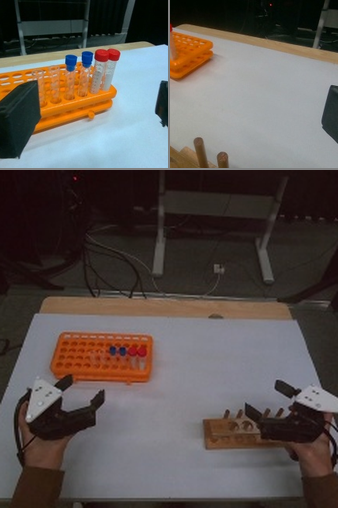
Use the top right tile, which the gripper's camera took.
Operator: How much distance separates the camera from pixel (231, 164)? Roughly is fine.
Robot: It's about 22 cm away.
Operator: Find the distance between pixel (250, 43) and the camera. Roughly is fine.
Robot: Close to 54 cm.
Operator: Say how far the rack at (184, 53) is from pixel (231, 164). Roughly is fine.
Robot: About 26 cm apart.
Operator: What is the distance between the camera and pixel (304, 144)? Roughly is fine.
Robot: It's about 25 cm away.
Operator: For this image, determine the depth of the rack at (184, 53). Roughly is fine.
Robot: About 36 cm.
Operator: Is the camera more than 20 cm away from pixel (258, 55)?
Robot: Yep.
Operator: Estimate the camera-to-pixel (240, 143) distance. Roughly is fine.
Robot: Somewhere near 24 cm.
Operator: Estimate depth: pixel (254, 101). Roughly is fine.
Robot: It's roughly 31 cm from the lens.
